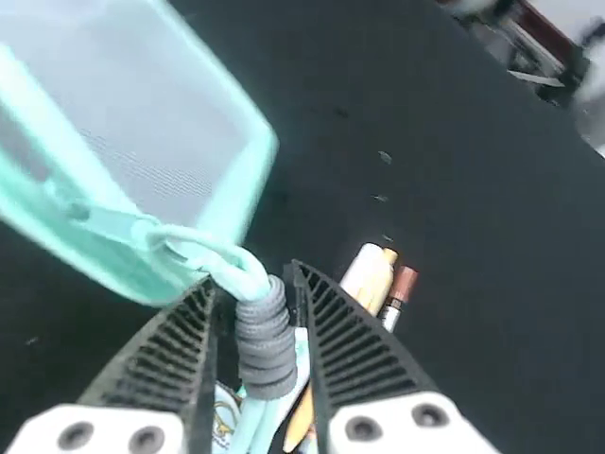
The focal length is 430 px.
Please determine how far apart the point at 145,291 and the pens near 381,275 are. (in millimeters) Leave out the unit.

198

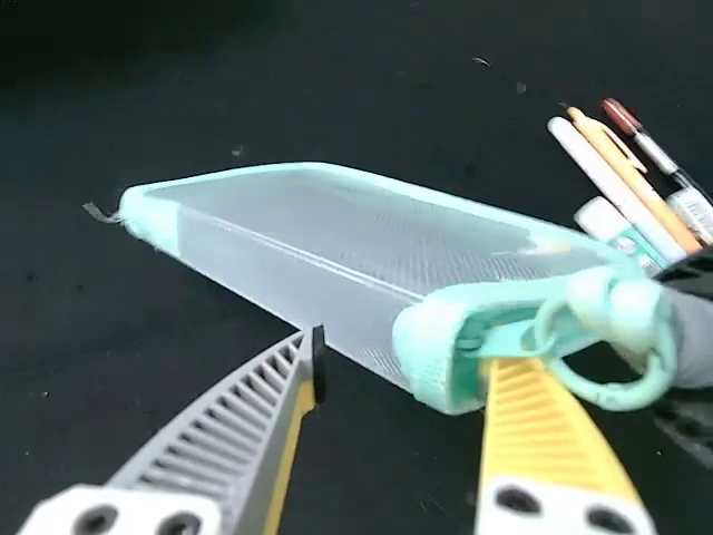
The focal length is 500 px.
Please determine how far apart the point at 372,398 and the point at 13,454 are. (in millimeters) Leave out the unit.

179

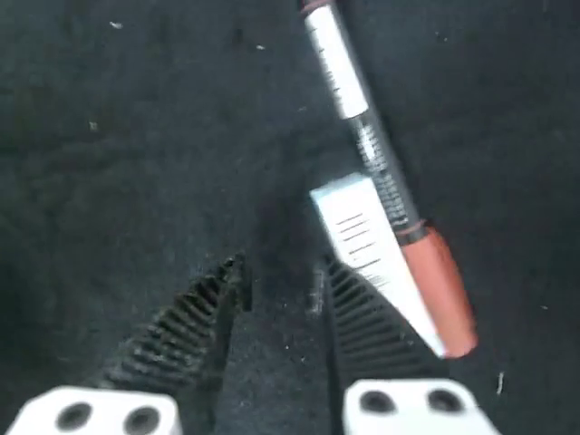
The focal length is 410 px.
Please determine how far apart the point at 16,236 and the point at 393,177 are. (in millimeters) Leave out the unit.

131

